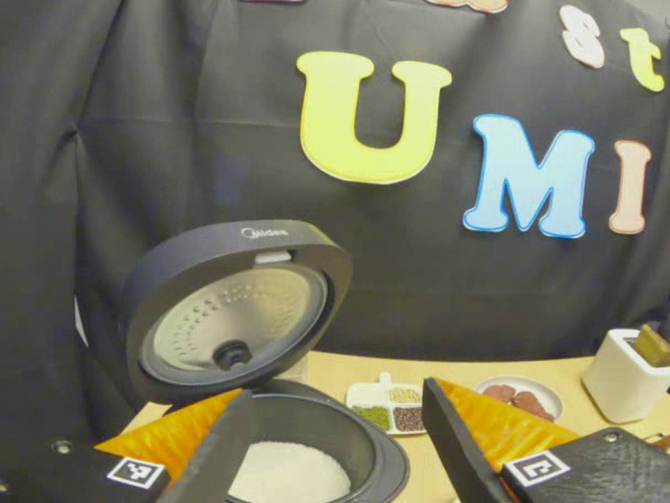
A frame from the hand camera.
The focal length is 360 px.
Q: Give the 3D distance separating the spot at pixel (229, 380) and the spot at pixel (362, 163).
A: Around 58.2 cm
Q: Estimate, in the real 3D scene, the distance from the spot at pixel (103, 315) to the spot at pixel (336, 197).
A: Around 70.6 cm
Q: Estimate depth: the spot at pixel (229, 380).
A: Around 38.3 cm
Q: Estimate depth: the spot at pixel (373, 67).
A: Around 71.2 cm
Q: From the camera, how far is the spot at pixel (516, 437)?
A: Around 9.0 cm
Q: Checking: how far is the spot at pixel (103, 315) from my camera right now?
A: Around 78.1 cm
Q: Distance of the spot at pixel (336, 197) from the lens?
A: Around 78.5 cm
